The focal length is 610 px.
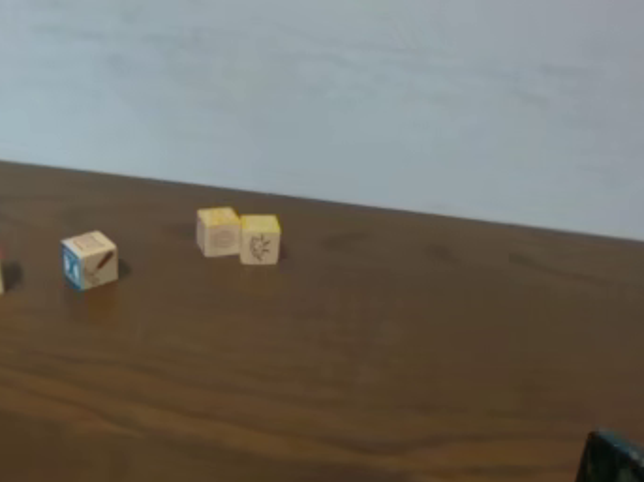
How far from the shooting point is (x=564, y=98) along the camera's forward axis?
21.95 inches

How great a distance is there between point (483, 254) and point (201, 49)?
1.024 feet

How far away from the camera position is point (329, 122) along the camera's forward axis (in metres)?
0.58

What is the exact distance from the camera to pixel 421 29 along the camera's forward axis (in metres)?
0.54

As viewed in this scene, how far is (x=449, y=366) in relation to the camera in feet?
1.31

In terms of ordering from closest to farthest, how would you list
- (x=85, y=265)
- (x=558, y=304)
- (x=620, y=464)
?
(x=620, y=464)
(x=85, y=265)
(x=558, y=304)

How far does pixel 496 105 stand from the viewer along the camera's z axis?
563 mm

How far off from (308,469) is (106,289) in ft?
0.68

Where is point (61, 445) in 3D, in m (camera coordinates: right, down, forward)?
(-0.135, 0.106, 0.299)

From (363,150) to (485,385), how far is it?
0.897 ft

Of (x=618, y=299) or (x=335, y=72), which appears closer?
(x=618, y=299)

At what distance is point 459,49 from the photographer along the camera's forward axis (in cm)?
54.4

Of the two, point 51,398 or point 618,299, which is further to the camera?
point 618,299

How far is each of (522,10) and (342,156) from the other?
19.4 centimetres

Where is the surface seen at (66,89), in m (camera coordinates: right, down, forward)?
(-0.250, -0.149, 0.578)

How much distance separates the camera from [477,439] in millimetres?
342

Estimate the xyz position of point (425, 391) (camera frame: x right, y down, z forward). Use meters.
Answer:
(0.062, 0.091, 0.374)

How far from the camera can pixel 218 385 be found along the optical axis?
355 mm

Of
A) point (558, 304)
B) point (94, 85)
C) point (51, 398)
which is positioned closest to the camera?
point (51, 398)

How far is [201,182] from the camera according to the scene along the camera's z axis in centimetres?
61.1

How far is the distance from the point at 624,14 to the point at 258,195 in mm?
349

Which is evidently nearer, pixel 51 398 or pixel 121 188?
pixel 51 398

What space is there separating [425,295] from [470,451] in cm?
15.7
